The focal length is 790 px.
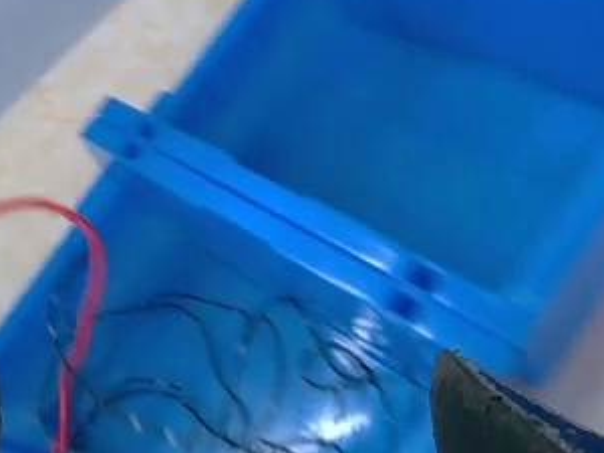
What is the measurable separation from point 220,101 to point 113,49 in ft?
0.466

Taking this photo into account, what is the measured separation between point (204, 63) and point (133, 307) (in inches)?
5.19

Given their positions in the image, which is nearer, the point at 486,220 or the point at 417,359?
the point at 417,359

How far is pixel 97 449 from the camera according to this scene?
386 mm

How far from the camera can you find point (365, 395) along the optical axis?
1.143ft

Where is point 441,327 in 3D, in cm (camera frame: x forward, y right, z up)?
(23.7, 4.1, -3.0)

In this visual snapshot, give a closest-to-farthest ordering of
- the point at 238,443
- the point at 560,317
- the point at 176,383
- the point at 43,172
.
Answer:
the point at 560,317
the point at 238,443
the point at 176,383
the point at 43,172

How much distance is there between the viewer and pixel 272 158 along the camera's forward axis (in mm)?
427

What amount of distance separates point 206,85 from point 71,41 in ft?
0.740

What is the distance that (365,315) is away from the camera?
10.50 inches

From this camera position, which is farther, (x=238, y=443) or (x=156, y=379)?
(x=156, y=379)

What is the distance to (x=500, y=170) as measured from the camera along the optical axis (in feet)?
1.229

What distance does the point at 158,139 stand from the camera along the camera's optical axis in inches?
12.37

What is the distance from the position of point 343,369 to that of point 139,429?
10.8cm

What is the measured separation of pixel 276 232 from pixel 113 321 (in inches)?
6.77

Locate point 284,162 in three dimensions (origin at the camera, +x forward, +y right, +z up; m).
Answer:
(0.422, -0.010, 0.034)

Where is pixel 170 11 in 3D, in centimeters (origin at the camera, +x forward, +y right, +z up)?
(51.6, -8.6, 14.0)

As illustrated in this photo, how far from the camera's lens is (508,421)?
11.3cm

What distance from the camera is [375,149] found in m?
0.405

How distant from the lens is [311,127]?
42.6cm

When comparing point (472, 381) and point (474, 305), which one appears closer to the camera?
point (472, 381)

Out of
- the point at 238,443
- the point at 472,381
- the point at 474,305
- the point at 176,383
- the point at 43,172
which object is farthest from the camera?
the point at 43,172

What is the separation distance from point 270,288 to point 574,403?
0.461ft
